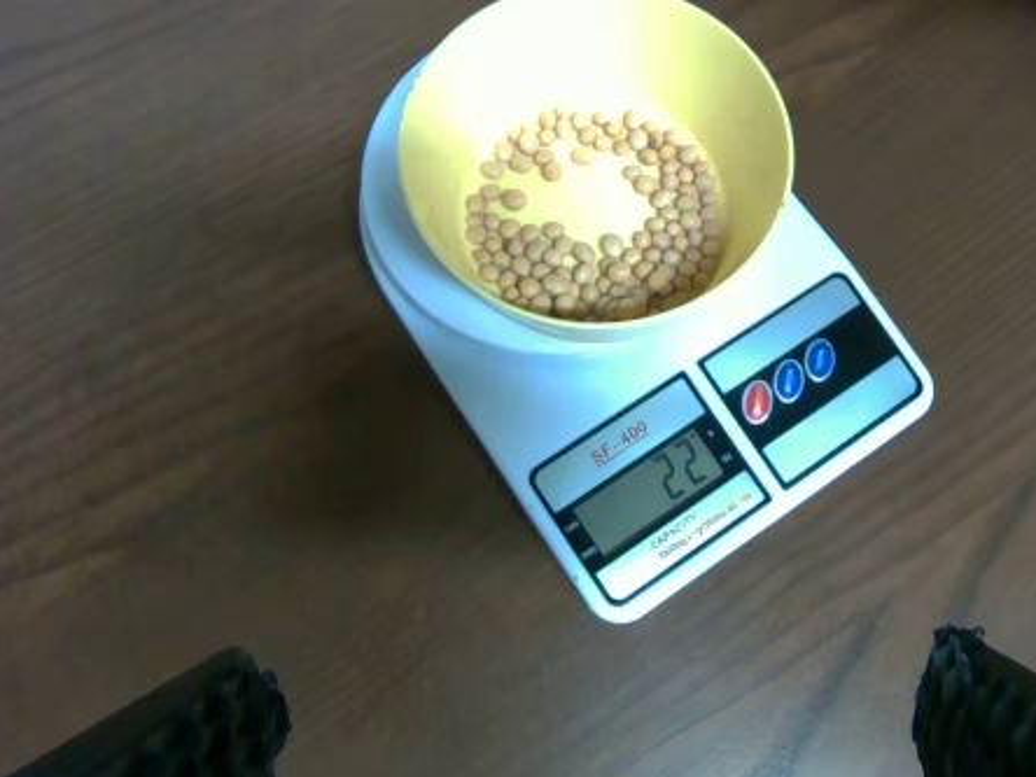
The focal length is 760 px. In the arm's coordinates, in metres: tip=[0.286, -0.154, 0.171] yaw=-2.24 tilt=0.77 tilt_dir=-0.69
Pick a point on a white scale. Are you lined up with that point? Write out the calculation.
White scale: pixel (782, 397)
Where the gripper would land if it went straight down: (582, 673)
Gap right in the picture ≈ 0.070 m
Gap up in the picture ≈ 0.096 m
Picture right, in the arm's axes = (cos(yaw), sin(yaw)) = (cos(-2.24), sin(-2.24)) = (-0.620, -0.784)
Picture up, in the arm's axes = (-sin(yaw), cos(yaw)) = (0.784, -0.620)
Move = gap right × picture right + gap up × picture up = 0.070 × (-0.620, -0.784) + 0.096 × (0.784, -0.620) = (0.032, -0.114) m
Goal = tip + move = (0.286, -0.154) + (0.032, -0.114) = (0.318, -0.268) m
Length of the move = √(0.032² + (-0.114)²) = 0.118 m
Lined up (within 0.02 m)? 0.118 ≥ 0.02, so no
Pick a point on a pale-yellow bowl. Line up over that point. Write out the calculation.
Pale-yellow bowl: pixel (577, 141)
Where the gripper would land if it went straight down: (582, 673)
Gap right in the picture ≈ -0.006 m
Gap up in the picture ≈ 0.185 m
Picture right, in the arm's axes = (cos(yaw), sin(yaw)) = (cos(-2.24), sin(-2.24)) = (-0.620, -0.784)
Picture up, in the arm's axes = (-sin(yaw), cos(yaw)) = (0.784, -0.620)
Move = gap right × picture right + gap up × picture up = -0.006 × (-0.620, -0.784) + 0.185 × (0.784, -0.620) = (0.149, -0.110) m
Goal = tip + move = (0.286, -0.154) + (0.149, -0.110) = (0.435, -0.264) m
Length of the move = √(0.149² + (-0.110)²) = 0.185 m
Lined up before moving (within 0.02 m)? 0.185 ≥ 0.02, so no
